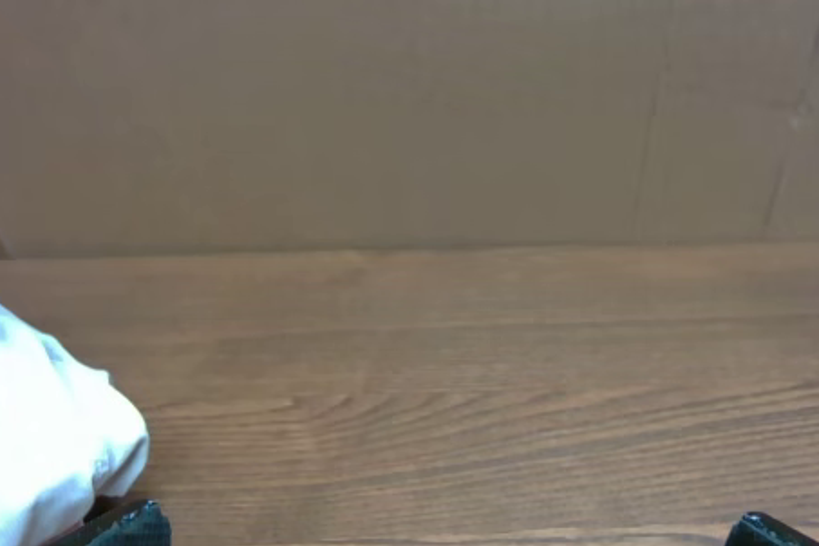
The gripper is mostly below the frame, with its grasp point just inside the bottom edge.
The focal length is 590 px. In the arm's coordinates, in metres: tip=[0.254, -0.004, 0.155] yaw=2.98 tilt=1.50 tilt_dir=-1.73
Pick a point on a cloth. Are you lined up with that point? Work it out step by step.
Cloth: at (9, 436)
Where the gripper would land if lowered straight down: below the image
Error right in the image ≈ -0.184 m
Error up in the image ≈ 0.121 m
Image right, in the arm's axes = (cos(yaw), sin(yaw)) = (cos(2.98), sin(2.98)) = (-0.987, 0.161)
Image up, in the arm's axes = (-sin(yaw), cos(yaw)) = (-0.161, -0.987)
Move = error right × image right + error up × image up = -0.184 × (-0.987, 0.161) + 0.121 × (-0.161, -0.987) = (0.162, -0.149) m
Goal = tip + move = (0.254, -0.004) + (0.162, -0.149) = (0.416, -0.153) m
Length of the move = √(0.162² + (-0.149)²) = 0.220 m
Lined up (within 0.02 m)? 0.220 ≥ 0.02, so no
